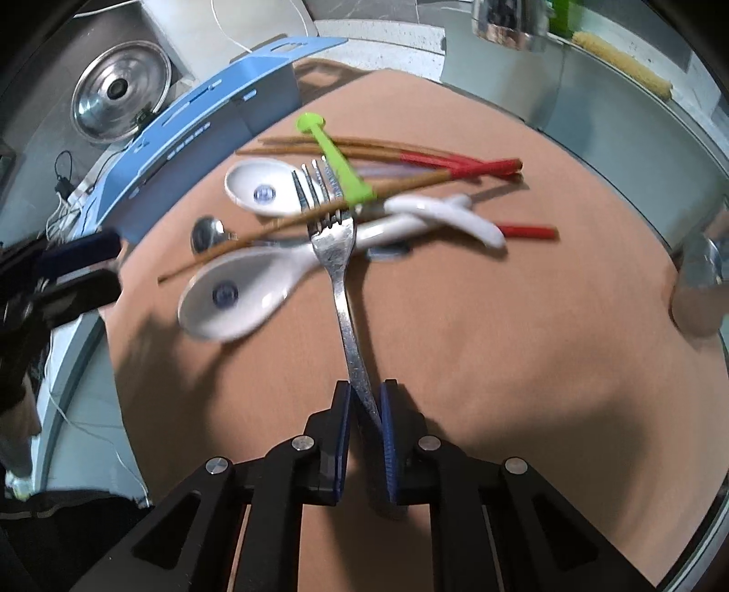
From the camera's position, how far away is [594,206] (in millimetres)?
130

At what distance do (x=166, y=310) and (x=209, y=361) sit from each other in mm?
69

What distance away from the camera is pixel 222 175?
0.215 meters

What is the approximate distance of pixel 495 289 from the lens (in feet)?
0.427

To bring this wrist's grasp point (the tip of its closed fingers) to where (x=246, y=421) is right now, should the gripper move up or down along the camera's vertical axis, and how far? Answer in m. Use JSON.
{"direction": "down", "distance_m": 0.022}

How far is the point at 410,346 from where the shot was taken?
131 mm

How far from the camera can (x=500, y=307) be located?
127mm

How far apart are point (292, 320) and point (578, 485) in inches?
6.99

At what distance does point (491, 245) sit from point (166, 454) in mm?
239

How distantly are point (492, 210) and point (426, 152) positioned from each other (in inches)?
2.37

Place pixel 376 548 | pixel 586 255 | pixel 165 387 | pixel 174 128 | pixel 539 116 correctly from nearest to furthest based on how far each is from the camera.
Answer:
pixel 376 548 → pixel 586 255 → pixel 165 387 → pixel 539 116 → pixel 174 128

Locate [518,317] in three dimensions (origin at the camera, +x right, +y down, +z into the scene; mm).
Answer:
(75, 1, 124)

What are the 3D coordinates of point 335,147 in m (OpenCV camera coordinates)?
(-0.023, -0.122, 0.178)

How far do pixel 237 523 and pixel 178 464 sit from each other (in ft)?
0.415

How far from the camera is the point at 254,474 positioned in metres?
0.068

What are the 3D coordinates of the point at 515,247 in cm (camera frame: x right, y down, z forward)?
(8.0, -3.7, 13.4)

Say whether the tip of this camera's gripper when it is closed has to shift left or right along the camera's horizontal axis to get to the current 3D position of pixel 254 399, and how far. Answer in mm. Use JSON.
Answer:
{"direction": "left", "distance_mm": 62}

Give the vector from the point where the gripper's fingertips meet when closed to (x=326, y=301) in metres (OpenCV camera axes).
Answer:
(-0.022, -0.044, 0.018)

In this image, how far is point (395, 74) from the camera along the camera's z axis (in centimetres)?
22.3

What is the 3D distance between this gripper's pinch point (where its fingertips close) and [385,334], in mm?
29

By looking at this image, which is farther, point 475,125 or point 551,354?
point 475,125

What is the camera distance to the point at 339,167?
0.520 feet

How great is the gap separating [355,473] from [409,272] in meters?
0.103

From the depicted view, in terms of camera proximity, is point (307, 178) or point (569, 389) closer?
point (569, 389)

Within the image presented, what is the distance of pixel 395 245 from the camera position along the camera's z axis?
0.147 meters

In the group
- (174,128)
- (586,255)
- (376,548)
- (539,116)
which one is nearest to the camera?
(376,548)

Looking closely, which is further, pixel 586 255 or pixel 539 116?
pixel 539 116
